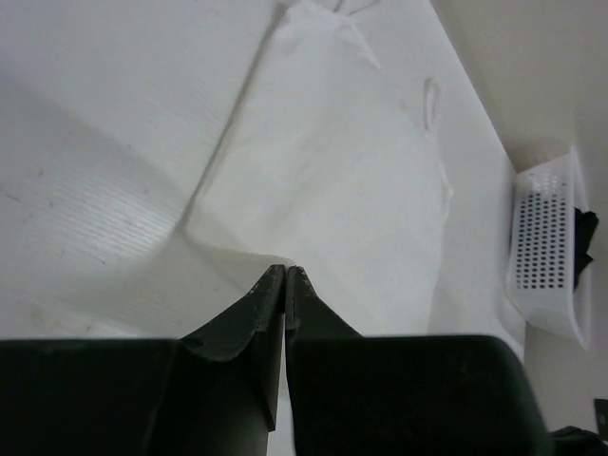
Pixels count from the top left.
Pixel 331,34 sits 13in from the camera.
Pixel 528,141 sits 29in from the camera.
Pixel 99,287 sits 7in from the camera.
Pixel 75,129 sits 7in from the camera.
